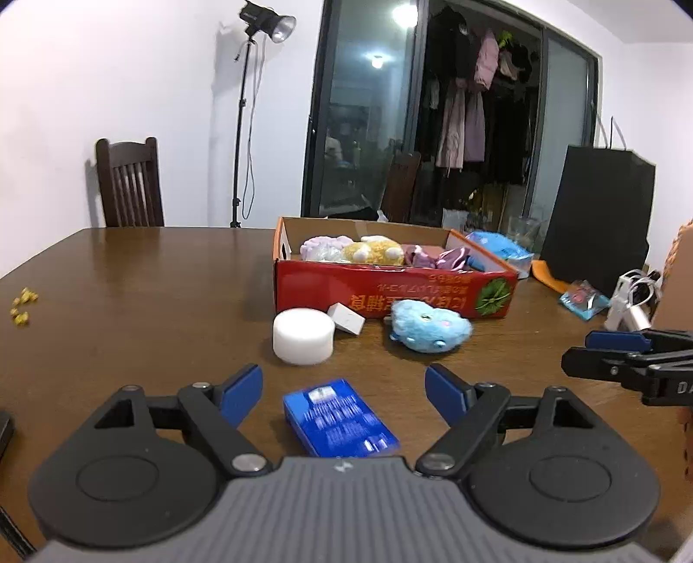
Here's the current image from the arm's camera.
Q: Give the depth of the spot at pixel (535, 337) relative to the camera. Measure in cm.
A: ~38.0 centimetres.
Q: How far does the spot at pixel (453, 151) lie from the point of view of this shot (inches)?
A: ~111.9 inches.
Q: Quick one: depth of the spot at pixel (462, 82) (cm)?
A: ~238.4 centimetres.
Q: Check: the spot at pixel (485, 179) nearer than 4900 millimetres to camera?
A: Yes.
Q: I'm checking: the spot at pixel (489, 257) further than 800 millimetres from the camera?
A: No.
